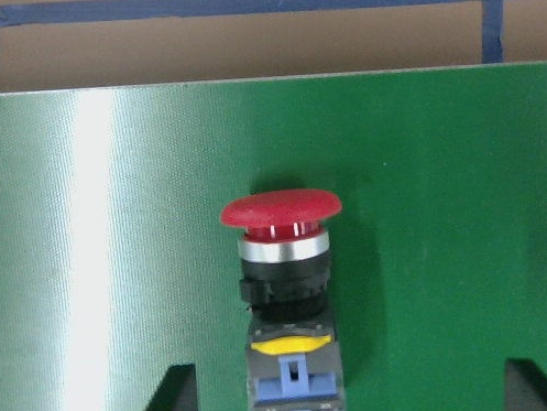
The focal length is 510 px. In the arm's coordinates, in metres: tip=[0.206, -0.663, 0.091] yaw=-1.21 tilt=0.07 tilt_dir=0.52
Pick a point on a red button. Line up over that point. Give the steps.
Red button: at (281, 215)
Spot straight below the gripper: (345, 362)
Error right in the picture ≈ -0.020 m
Error up in the picture ≈ 0.049 m
Picture right, in the arm's axes = (cos(yaw), sin(yaw)) = (cos(-1.21), sin(-1.21)) = (0.353, -0.936)
Picture up, in the arm's axes = (-sin(yaw), cos(yaw)) = (0.936, 0.353)
Move = error right * picture right + error up * picture up = -0.020 * (0.353, -0.936) + 0.049 * (0.936, 0.353) = (0.039, 0.036) m
Goal = tip + move = (0.206, -0.663) + (0.039, 0.036) = (0.245, -0.627) m
Distance to move = sqrt(0.039^2 + 0.036^2) = 0.053 m
Lined up before moving (within 0.02 m)? 0.053 >= 0.02, so no
